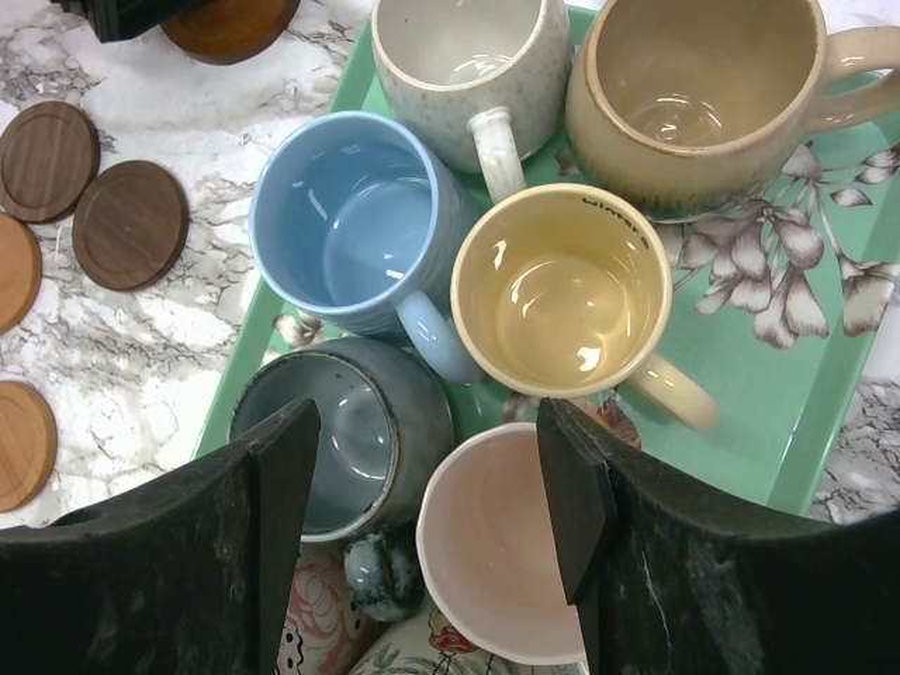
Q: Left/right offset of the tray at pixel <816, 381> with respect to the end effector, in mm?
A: Just about 186 mm right.
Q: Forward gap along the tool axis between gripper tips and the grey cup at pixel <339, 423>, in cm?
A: About 8.2 cm, forward only.
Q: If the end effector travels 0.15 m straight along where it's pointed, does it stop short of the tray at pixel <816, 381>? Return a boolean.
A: False
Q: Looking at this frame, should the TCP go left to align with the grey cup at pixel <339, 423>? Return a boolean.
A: True
